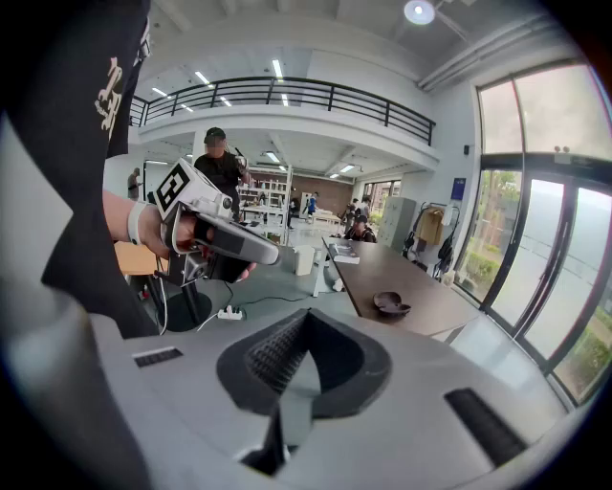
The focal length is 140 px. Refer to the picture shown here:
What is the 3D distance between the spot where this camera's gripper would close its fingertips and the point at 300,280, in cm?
197.3

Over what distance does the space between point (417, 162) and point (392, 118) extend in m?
1.134

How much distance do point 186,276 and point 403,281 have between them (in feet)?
3.397

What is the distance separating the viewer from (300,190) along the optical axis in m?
5.665

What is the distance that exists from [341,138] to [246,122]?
194.3cm

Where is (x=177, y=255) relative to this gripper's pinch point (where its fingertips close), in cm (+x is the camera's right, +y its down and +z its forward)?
(-15.2, -3.6, 3.4)

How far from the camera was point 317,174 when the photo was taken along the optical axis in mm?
5437

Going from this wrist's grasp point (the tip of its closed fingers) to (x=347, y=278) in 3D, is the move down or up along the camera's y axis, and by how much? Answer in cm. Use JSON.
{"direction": "down", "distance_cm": 15.5}

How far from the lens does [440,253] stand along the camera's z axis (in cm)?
209.5

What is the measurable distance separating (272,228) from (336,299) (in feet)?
7.529

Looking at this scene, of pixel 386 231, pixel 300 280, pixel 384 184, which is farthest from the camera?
pixel 384 184

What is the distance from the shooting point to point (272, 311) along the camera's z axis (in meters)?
1.401

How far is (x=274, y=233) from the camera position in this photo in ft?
11.221

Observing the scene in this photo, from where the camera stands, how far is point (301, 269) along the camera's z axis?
6.980ft

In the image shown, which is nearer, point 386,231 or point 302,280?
point 302,280

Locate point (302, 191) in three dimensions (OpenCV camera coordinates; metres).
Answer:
(-0.217, -2.005, 5.680)

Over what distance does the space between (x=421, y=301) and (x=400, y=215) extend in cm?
342.1

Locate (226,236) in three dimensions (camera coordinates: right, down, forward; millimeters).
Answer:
(-86, -5, 140)

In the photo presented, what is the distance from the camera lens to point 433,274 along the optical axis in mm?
2202

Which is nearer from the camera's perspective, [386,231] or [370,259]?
[370,259]

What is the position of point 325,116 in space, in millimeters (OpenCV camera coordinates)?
(326, -2323, 2186)

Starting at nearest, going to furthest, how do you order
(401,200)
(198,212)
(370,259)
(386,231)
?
(198,212) < (370,259) < (401,200) < (386,231)

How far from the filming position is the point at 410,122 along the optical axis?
7.706 ft

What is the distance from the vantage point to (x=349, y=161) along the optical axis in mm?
4659

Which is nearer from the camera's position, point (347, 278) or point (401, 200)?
point (347, 278)

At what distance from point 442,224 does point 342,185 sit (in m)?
4.073

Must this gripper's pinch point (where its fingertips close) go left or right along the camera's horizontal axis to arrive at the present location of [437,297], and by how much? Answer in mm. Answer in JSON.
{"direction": "right", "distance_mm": 786}
